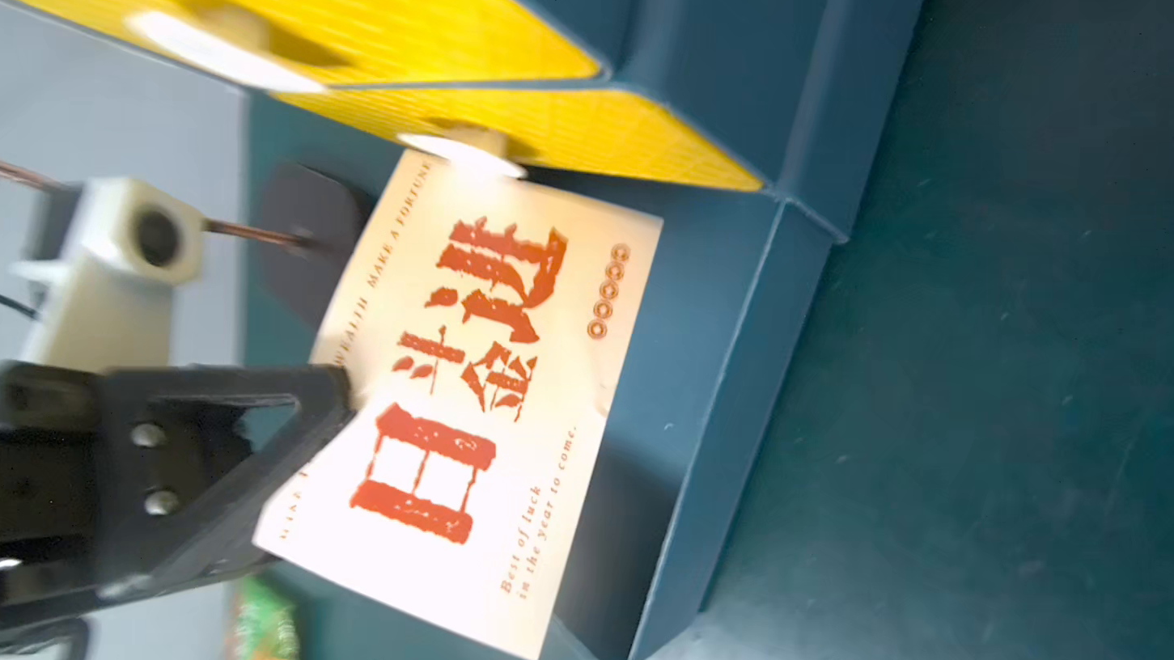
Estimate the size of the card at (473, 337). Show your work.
Physical span: about 13.4 cm
Edges: (393, 607), (521, 181)
Apparent span = sqrt((521 - 393)^2 + (607 - 181)^2) = 445 px
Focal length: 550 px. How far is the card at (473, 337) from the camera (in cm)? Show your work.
Distance = focal length * physical span / apparent span = 550 * 13.4 / 445 = 16.6 cm
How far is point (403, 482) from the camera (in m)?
0.167
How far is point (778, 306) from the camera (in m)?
0.194
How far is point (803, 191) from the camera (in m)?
0.161
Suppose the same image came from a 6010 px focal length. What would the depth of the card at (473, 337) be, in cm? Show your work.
Distance = focal length * physical span / apparent span = 6010 * 13.4 / 445 = 181.0 cm
